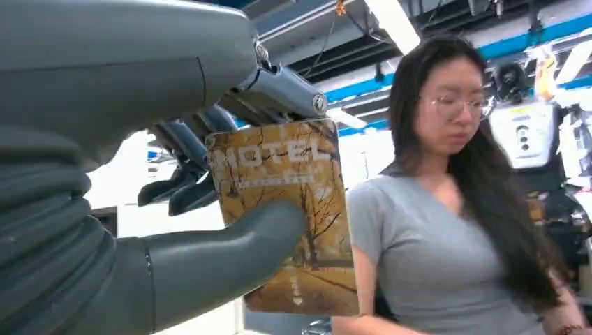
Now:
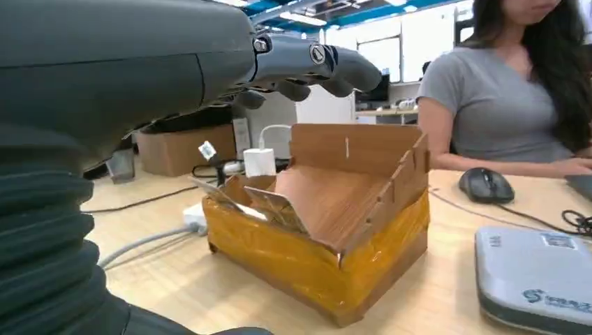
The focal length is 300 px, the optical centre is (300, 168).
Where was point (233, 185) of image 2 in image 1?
out of view
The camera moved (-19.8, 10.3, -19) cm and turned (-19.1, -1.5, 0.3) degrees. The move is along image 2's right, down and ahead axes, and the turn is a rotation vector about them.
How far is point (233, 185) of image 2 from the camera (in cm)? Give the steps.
Same point in image 1: out of view, so can't triangulate
Estimated depth ≈ 37.4 cm
